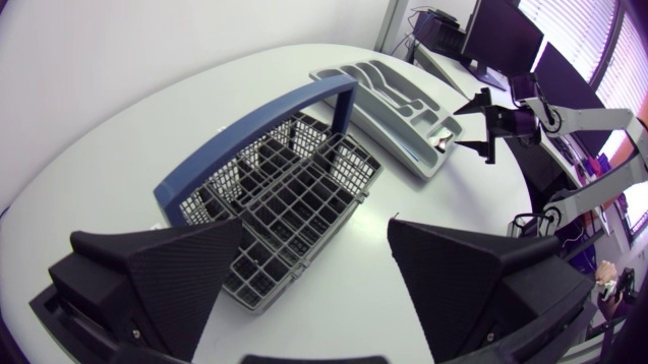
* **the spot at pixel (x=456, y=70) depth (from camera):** 38.4 inches
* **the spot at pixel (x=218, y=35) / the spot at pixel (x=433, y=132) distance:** 25.6 inches
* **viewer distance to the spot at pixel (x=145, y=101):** 16.9 inches
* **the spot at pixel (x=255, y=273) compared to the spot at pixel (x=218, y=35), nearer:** the spot at pixel (x=255, y=273)
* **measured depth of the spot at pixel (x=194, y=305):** 2.5 inches
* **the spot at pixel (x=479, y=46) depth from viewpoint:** 33.6 inches
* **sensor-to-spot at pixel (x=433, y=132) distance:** 20.7 inches
